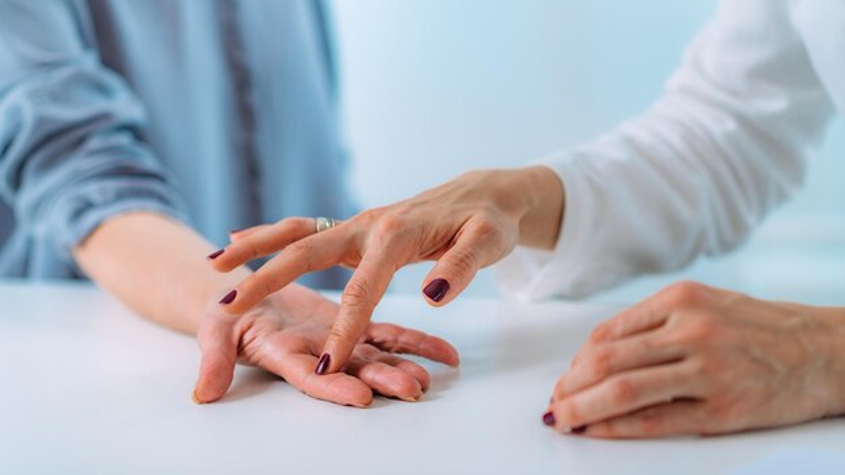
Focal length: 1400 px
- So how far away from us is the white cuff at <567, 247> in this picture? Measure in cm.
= 79.5
